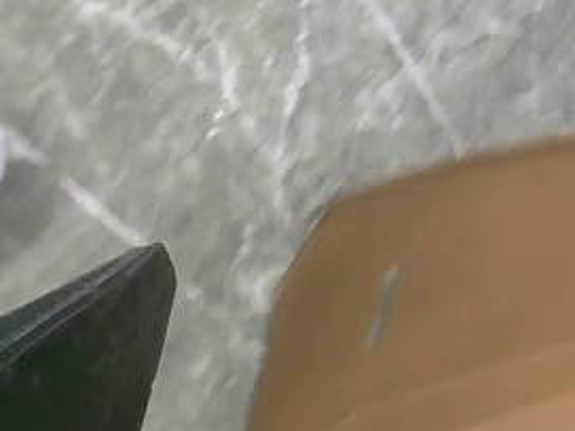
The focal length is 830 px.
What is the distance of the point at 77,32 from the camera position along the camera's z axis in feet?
1.44

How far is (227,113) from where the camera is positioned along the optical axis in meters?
0.44

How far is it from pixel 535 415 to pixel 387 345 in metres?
0.14

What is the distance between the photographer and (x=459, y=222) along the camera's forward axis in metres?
0.26

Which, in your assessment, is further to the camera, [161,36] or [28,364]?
[161,36]

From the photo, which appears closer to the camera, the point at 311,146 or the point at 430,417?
the point at 430,417

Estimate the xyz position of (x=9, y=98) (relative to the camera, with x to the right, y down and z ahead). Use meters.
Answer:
(-0.131, -0.057, 0.417)

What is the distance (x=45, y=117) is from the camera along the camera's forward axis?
1.369 ft

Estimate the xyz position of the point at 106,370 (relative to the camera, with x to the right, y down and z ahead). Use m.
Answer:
(-0.026, 0.023, 0.129)

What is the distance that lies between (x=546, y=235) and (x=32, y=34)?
0.28 metres

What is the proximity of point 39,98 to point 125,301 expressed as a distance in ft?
1.01

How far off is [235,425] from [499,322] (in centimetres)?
13.1

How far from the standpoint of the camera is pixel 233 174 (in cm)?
42.6

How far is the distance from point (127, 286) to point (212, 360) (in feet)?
0.85

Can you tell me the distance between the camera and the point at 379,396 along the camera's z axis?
13.03 inches

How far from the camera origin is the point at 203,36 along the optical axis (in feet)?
1.49

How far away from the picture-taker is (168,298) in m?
0.16

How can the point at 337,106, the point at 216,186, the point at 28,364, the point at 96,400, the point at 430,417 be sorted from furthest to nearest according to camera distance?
the point at 337,106 > the point at 216,186 > the point at 430,417 > the point at 96,400 > the point at 28,364

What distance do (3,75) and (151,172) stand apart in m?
0.09

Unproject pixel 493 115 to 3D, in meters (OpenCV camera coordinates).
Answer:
(0.121, -0.059, 0.474)

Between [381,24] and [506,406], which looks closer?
[506,406]

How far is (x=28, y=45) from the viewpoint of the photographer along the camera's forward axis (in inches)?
16.92

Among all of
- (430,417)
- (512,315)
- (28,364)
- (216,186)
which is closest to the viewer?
(28,364)
